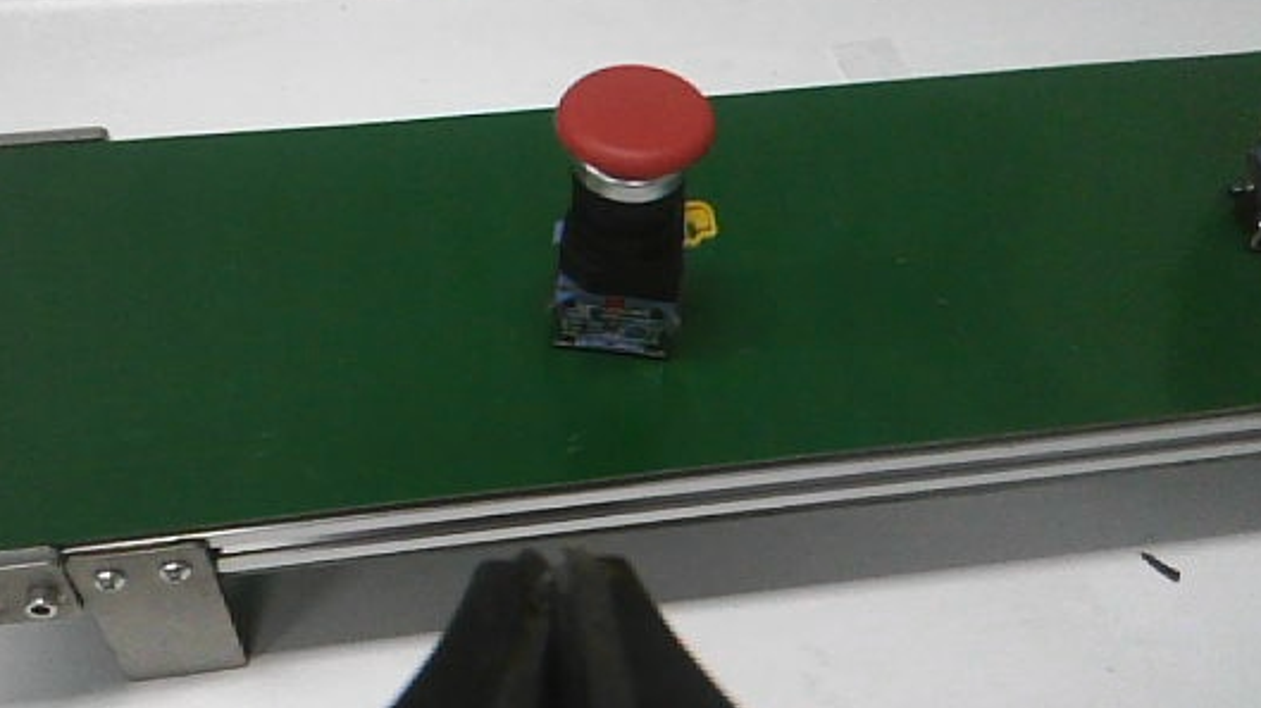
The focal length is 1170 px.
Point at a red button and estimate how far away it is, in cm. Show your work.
Pixel: (630, 122)
Edge pixels: (556, 122), (713, 122)
Size in pixels = 713 - 556 = 157 px
Real size ≈ 3.9 cm
Depth = focal length × real size / size in pixels = 1170 × 3.9 / 157 = 29.1 cm
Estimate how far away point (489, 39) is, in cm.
53.6
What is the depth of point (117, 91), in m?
0.50
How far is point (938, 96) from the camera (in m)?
0.41
